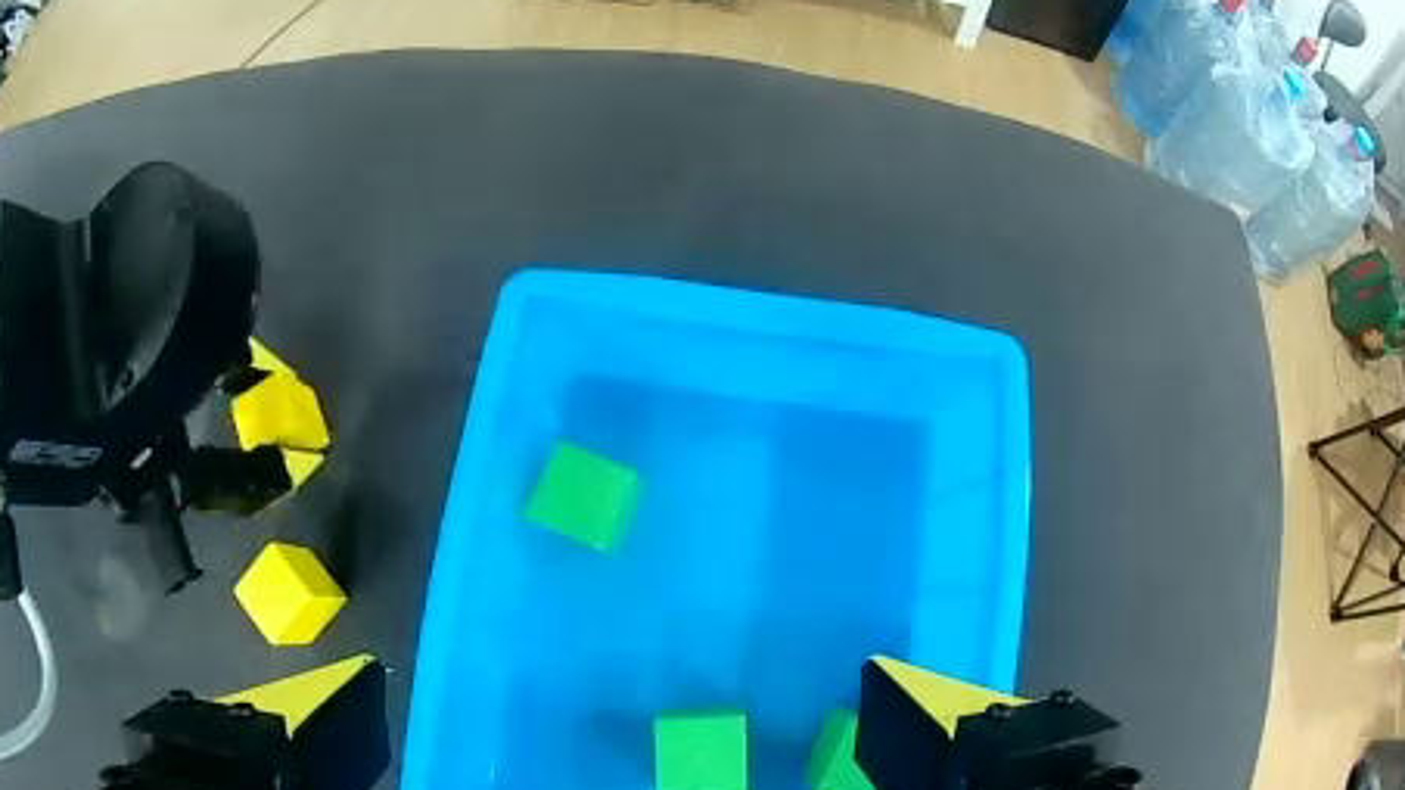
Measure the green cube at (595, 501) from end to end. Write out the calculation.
Actual size ≈ 3.3 cm
Endpoints: (541, 478), (630, 516)
Size in pixels = √((630 − 541)² + (516 − 478)²) = 97 px
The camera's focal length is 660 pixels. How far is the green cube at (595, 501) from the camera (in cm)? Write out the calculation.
Depth = focal length × actual size ÷ size in pixels = 660 × 3.3 ÷ 97 = 22.5 cm
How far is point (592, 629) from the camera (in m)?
0.24
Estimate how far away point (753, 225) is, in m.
0.28
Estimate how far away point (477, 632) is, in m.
0.20
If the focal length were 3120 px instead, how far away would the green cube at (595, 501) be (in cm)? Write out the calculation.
Depth = focal length × actual size ÷ size in pixels = 3120 × 3.3 ÷ 97 = 106.1 cm
